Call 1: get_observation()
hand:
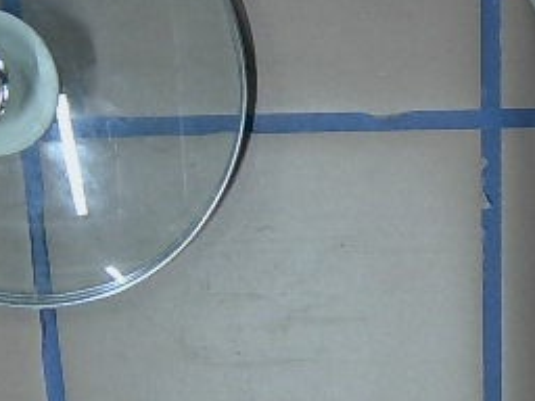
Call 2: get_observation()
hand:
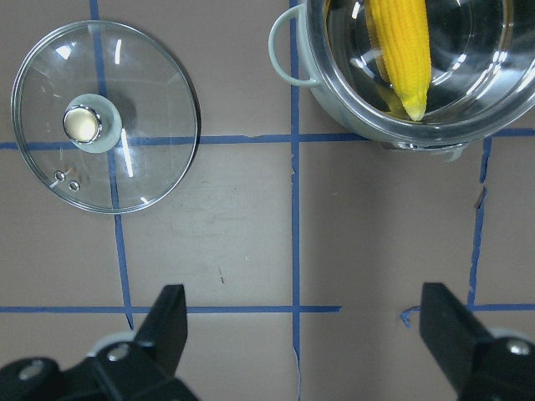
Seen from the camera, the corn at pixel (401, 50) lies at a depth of 379 mm.
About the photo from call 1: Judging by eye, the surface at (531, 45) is 475 mm from the camera.
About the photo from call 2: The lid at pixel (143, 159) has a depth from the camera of 503 mm.
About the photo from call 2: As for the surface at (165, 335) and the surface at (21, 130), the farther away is the surface at (21, 130).
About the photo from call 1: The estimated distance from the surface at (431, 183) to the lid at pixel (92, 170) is 175 mm.
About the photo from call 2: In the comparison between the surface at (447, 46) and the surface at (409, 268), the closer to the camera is the surface at (447, 46).
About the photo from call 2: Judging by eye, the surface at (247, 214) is 515 mm from the camera.
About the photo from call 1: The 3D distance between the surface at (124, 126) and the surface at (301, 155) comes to 92 mm.
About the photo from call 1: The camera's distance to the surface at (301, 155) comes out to 507 mm.
